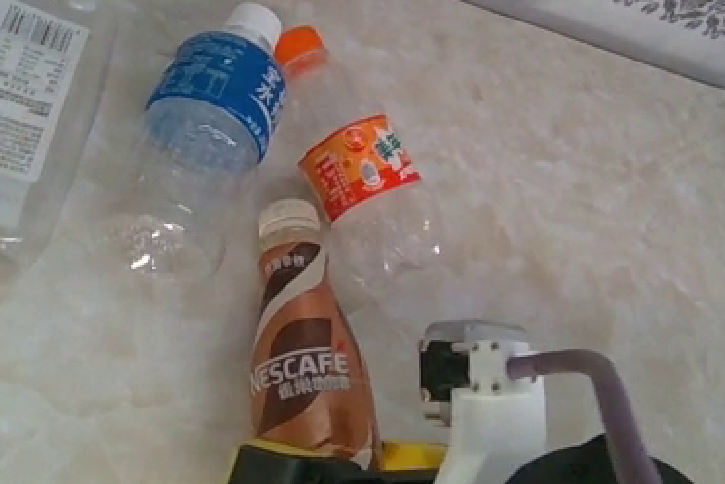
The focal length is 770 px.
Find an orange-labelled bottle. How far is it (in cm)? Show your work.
Position in the image: (357, 164)
Edges: (307, 27), (400, 274)
Size in pixels = √((400 - 307)² + (274 - 27)²) = 264 px
Real size ≈ 15.2 cm
Distance from the camera = focal length × real size / size in pixels = 770 × 15.2 / 264 = 44.3 cm
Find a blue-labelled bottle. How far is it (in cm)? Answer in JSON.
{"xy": [207, 98], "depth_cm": 37.0}
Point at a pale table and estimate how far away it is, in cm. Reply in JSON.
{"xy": [646, 233], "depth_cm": 60.6}
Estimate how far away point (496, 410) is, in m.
0.274
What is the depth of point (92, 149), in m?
0.395
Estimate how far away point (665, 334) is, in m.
0.572
